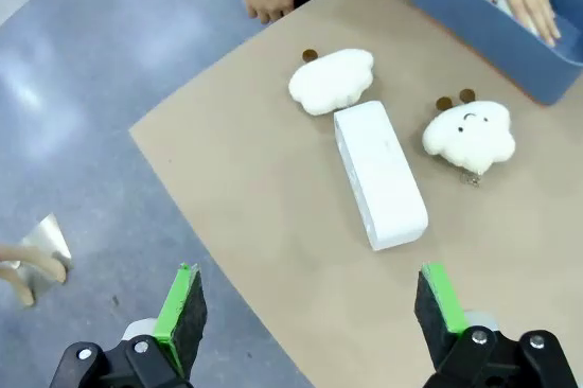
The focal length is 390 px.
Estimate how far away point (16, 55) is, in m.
1.980
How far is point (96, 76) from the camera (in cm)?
174.9
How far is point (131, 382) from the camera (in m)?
0.083
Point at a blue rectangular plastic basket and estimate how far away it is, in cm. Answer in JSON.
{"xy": [529, 62], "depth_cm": 37.8}
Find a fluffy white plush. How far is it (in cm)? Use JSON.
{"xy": [331, 83], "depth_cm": 41.7}
